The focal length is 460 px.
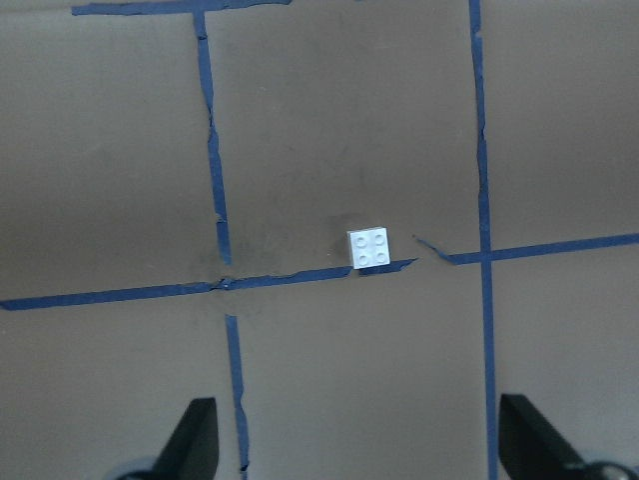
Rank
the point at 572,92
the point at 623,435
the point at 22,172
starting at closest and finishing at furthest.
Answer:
the point at 22,172 < the point at 572,92 < the point at 623,435

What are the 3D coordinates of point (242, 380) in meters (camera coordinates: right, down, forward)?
(-0.071, 0.124, 0.412)

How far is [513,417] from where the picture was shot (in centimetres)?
13.5

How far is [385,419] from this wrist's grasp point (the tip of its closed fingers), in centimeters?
29.1

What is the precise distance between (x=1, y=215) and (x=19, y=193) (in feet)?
0.08

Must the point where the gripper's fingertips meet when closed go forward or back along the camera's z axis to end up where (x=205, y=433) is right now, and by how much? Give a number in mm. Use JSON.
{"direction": "back", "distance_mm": 29}

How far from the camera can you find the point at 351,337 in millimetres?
418

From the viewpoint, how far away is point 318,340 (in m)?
0.41

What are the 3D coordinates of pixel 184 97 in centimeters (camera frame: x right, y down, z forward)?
(-11.5, -12.0, 39.0)

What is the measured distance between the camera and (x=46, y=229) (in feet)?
1.27

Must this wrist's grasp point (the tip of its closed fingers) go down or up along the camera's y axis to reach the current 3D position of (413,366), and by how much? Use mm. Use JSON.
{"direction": "down", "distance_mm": 58}

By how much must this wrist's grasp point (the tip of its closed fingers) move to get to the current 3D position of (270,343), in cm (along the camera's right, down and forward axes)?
(-5.7, 3.4, 25.2)

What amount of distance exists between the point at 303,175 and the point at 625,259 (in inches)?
12.32

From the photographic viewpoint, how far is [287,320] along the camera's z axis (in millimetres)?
412

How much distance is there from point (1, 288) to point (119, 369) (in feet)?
0.39

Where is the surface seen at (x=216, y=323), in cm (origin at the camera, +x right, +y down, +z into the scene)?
(-9.2, 7.3, 40.6)

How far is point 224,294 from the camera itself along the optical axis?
40.5 cm

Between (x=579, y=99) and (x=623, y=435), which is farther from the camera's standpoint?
(x=623, y=435)

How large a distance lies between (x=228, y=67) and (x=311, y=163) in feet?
0.35

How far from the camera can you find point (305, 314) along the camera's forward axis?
41.2 centimetres

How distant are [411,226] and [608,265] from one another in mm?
193

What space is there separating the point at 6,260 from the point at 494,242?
0.42m

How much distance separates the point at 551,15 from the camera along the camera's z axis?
1.350ft

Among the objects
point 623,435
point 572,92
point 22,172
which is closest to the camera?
point 22,172

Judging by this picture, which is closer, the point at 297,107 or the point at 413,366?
the point at 297,107

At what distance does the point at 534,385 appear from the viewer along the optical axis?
0.44 meters
